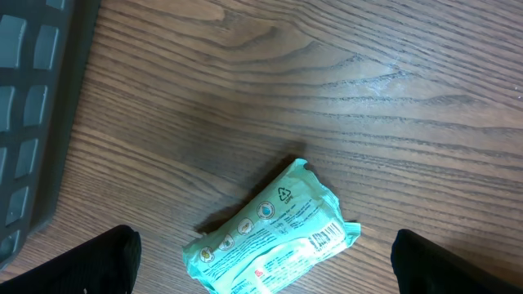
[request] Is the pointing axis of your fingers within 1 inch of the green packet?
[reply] nope
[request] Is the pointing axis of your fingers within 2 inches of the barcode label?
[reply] nope
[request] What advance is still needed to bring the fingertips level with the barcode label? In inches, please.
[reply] roughly 3.0 inches
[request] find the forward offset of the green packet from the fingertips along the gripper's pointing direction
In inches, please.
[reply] roughly 3.0 inches
